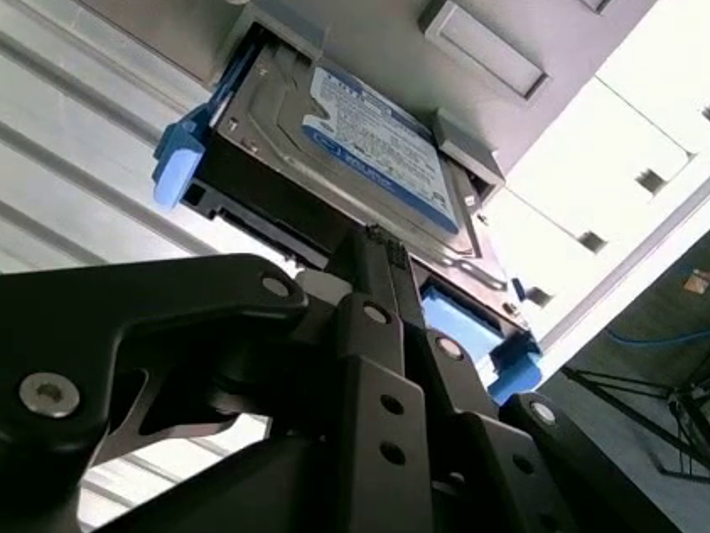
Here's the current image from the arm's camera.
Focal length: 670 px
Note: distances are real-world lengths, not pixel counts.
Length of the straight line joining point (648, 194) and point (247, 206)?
About 23.9 centimeters
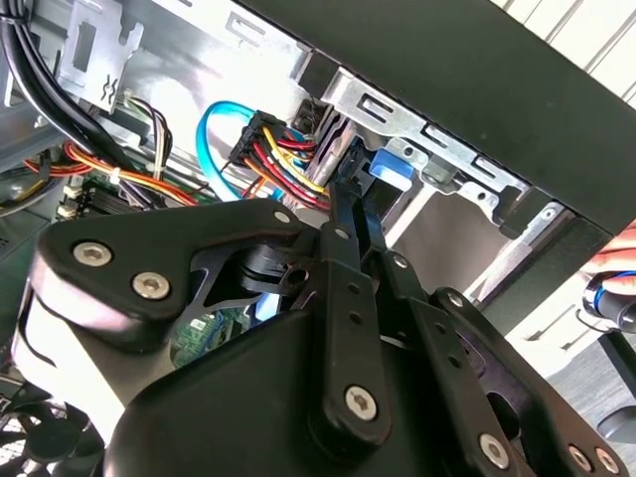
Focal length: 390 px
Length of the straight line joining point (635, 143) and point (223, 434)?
About 15.1 centimeters
